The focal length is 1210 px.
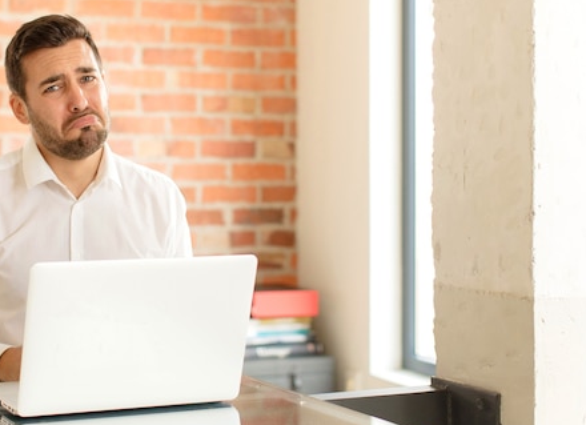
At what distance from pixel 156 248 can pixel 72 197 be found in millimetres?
238

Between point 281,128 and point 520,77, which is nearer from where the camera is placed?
point 520,77

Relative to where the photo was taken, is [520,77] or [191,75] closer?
[520,77]

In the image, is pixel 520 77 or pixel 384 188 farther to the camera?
pixel 384 188

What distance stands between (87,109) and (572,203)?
1145 mm

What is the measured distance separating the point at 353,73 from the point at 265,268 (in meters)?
0.87

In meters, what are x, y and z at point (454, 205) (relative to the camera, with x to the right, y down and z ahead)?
(0.32, -0.01, 2.42)

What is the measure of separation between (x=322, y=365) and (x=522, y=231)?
85.2 inches

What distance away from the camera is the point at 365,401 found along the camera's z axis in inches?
90.4

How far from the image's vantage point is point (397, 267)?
4203 mm

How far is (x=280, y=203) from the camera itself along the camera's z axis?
15.3 feet

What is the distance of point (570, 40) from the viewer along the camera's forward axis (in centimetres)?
221

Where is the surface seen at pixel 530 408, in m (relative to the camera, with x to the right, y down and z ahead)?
(0.43, 0.35, 2.21)

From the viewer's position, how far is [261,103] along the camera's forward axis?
460 centimetres

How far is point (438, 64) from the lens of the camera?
8.12ft

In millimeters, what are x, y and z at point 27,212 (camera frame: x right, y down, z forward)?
(-619, 0, 2800)

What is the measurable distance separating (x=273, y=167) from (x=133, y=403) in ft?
9.28

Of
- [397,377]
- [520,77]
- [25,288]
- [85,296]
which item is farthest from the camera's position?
[397,377]

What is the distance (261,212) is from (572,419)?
8.20 feet

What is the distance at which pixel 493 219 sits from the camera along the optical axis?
7.52 ft

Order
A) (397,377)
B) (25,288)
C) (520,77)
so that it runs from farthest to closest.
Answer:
1. (397,377)
2. (25,288)
3. (520,77)

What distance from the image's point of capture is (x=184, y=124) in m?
4.47

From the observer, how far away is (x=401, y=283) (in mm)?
4212
